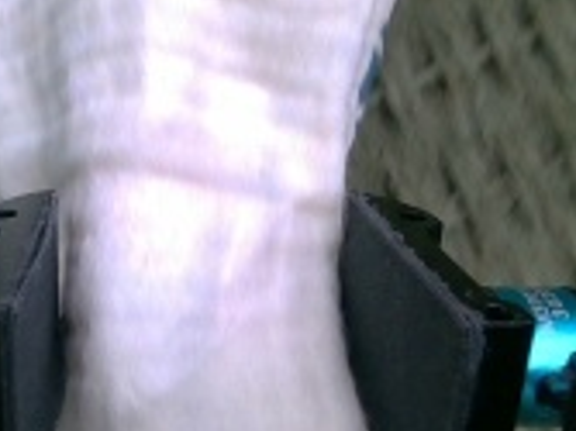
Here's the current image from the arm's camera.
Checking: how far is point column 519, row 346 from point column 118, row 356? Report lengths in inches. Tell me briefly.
1.8 inches or so.
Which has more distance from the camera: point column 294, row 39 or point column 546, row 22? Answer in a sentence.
It's point column 546, row 22.
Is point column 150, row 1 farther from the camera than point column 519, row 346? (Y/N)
Y.
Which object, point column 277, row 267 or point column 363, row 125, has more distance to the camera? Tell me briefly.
Probably point column 363, row 125.
